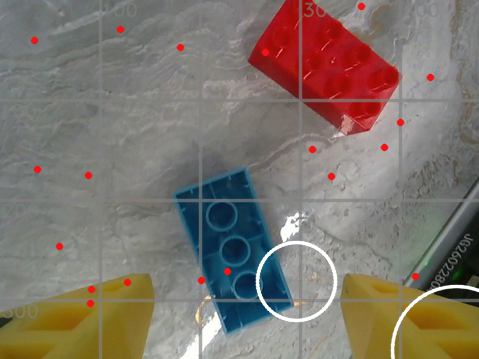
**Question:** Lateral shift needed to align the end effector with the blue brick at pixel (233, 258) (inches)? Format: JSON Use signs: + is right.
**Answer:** {"right_in": -0.2}

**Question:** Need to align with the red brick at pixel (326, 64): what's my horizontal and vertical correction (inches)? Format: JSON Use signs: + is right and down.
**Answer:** {"right_in": 1.3, "down_in": -2.4}

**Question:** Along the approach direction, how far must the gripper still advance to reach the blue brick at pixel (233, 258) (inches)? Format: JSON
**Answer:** {"answer_in": 1.1}

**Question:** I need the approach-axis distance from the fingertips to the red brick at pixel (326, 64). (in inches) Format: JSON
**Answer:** {"answer_in": 2.6}

